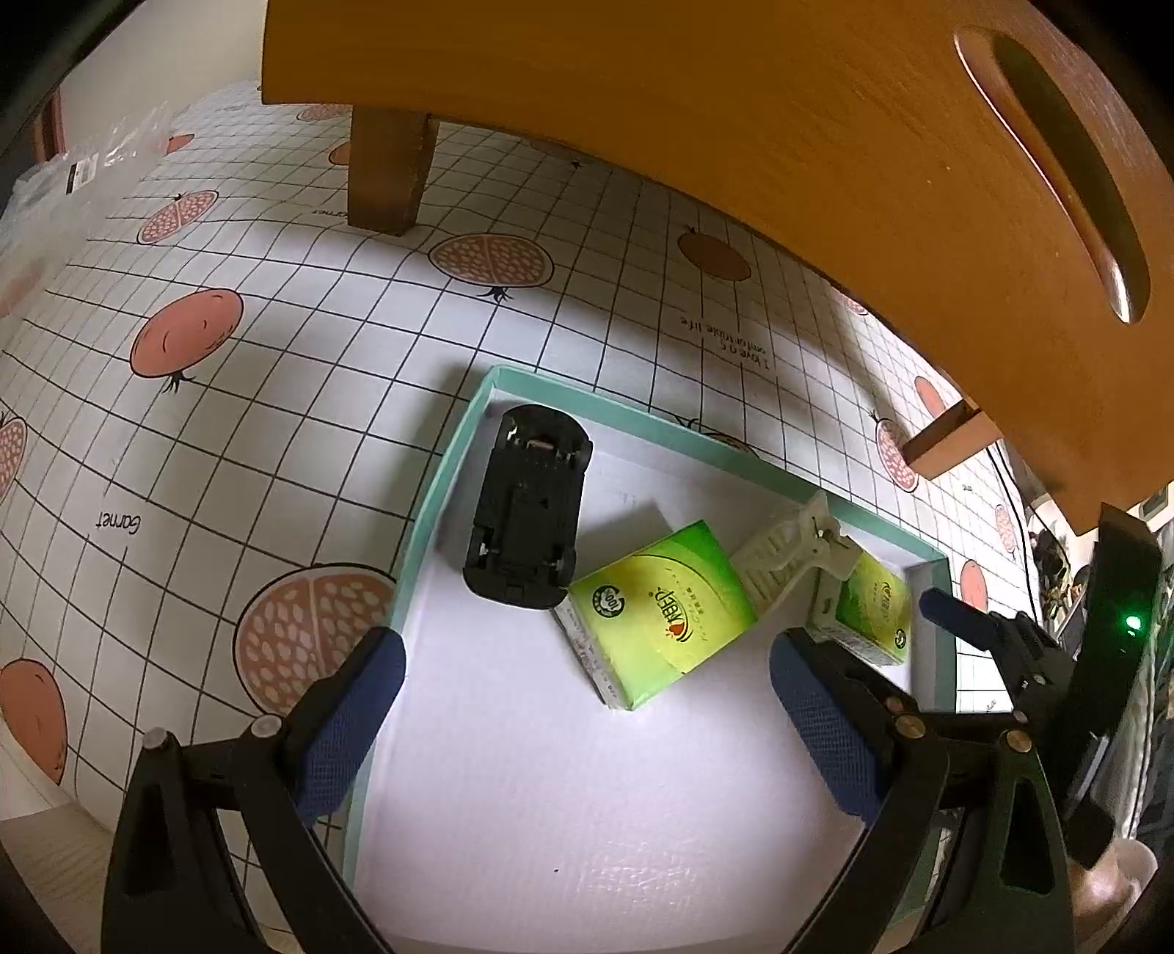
1. distance from camera to the upturned black toy car @ (530, 503)? Give it in cm.
I'd estimate 14.8 centimetres.
2. For my depth test, please say which of the teal-rimmed white tray @ (448, 463) and the cream plastic clip @ (797, 555) is the farther object.
I'd go with the cream plastic clip.
3. Tell me how wide the upturned black toy car @ (530, 503) is. Give it in cm.
Around 3.4 centimetres across.
